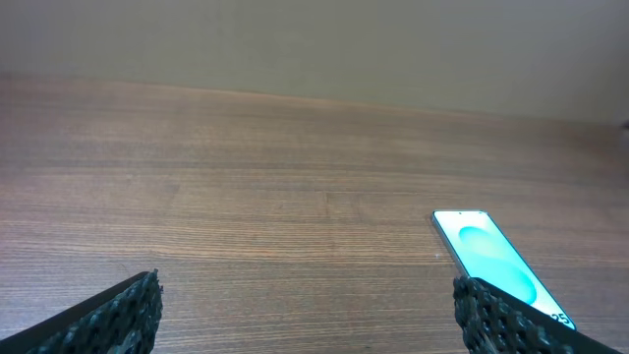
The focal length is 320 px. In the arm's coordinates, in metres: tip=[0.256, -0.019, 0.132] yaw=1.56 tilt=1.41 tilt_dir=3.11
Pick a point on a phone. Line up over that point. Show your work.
Phone: pixel (487, 259)
Spot straight below the gripper: below the image
Error right in the image: about 0.189 m
Error up in the image: about 0.149 m
Image right, in the arm's axes = (cos(yaw), sin(yaw)) = (cos(1.56), sin(1.56)) = (0.011, 1.000)
Image up, in the arm's axes = (-sin(yaw), cos(yaw)) = (-1.000, 0.011)
Move = error right * image right + error up * image up = 0.189 * (0.011, 1.000) + 0.149 * (-1.000, 0.011) = (-0.147, 0.191) m
Goal = tip + move = (0.256, -0.019) + (-0.147, 0.191) = (0.109, 0.172) m
Distance to move = sqrt((-0.147)^2 + 0.191^2) = 0.241 m
Lined up before the move (within 0.02 m)? 0.241 >= 0.02, so no
